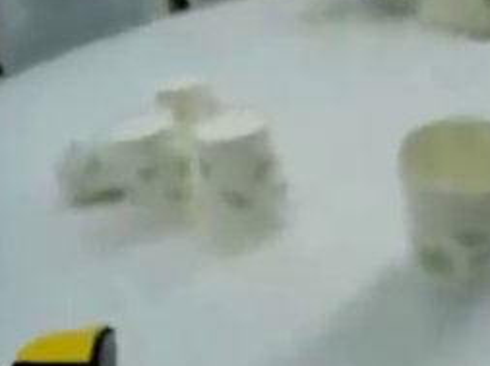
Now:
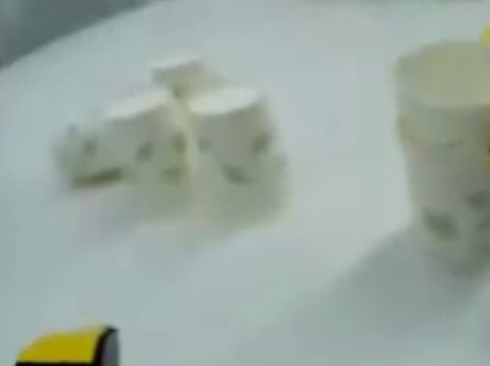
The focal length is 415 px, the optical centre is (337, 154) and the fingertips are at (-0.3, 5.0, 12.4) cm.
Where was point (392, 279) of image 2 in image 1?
[389, 310]
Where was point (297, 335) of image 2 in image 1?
[296, 359]
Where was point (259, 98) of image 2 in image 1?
[261, 127]
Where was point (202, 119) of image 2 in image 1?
[205, 144]
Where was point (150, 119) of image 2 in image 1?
[153, 142]
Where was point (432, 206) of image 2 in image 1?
[428, 243]
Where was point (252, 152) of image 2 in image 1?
[254, 178]
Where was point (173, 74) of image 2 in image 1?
[176, 98]
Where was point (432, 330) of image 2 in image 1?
[429, 358]
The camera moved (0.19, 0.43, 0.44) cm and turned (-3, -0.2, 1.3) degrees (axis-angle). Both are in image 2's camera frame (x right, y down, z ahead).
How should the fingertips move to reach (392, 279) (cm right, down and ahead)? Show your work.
Match in image 1: (389, 310)
Lens distortion: small
Without the rotation = (389, 310) rotated by (3, 0.2, -1.3) degrees = (393, 285)
Parallax in y = 285 - 279 = 6 px, too small to triangulate
Depth by eye ≈ 23.0 cm
Right of the camera ≈ 3.1 cm
Down from the camera ≈ 7.2 cm
Offset = (right, down, depth) - fingertips = (3.1, 7.2, 23.0) - (-0.3, 5.0, 12.4) = (3.4, 2.2, 10.6) cm
Between the fingers? no
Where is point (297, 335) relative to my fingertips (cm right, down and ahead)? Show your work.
Match in image 1: (296, 359)
Lens distortion: too large to triangulate
Depth by eye ≈ 20.4 cm
Right of the camera ≈ -2.2 cm
Down from the camera ≈ 9.6 cm
Offset = (right, down, depth) - fingertips = (-2.2, 9.6, 20.4) - (-0.3, 5.0, 12.4) = (-1.9, 4.6, 8.0) cm
Between the fingers? no
